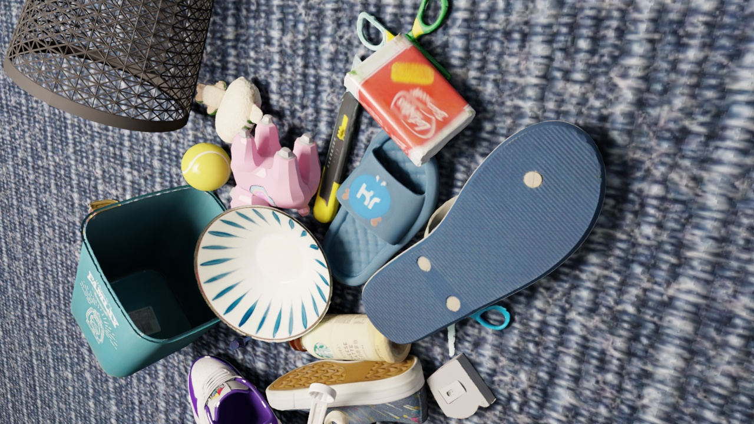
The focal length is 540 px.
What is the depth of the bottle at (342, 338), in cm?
66.0
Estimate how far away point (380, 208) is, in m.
0.57
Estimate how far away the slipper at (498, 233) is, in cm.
53.5
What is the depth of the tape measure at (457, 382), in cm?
60.5
